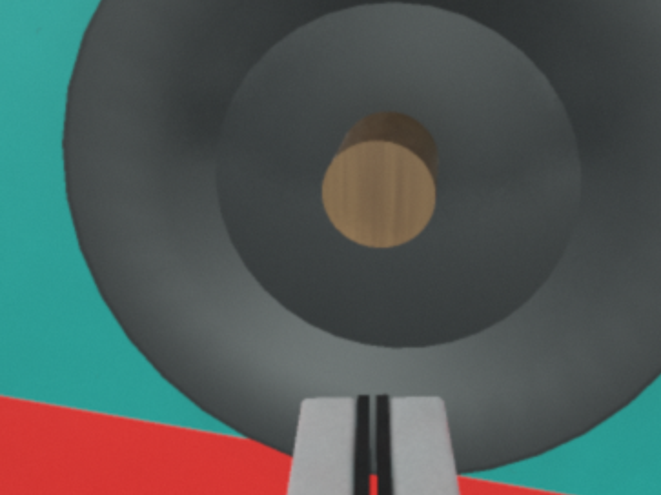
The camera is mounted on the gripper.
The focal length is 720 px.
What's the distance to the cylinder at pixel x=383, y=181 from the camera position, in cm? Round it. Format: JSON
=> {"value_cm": 24}
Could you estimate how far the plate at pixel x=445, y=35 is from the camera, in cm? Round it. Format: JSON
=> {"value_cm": 26}
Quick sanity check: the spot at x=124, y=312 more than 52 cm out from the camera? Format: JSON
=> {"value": false}
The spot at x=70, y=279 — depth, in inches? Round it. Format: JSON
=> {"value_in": 13}
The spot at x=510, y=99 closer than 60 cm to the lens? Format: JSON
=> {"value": true}
